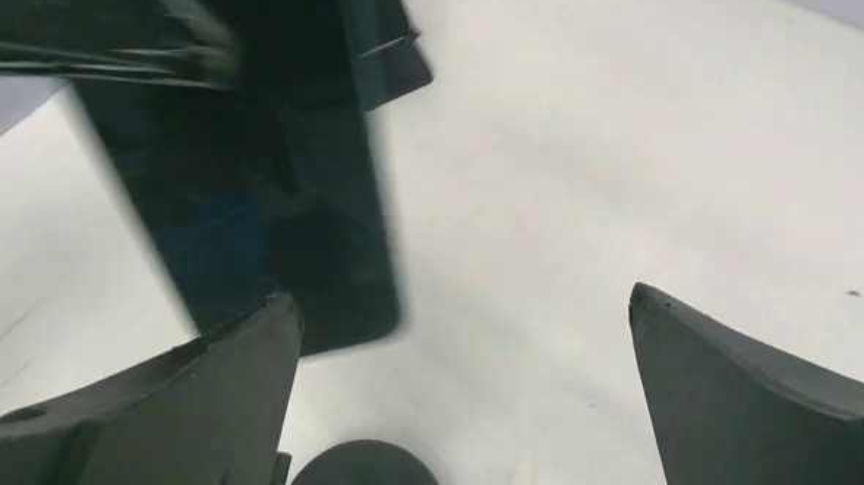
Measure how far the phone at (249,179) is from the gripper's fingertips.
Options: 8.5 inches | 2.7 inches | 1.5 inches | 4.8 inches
2.7 inches
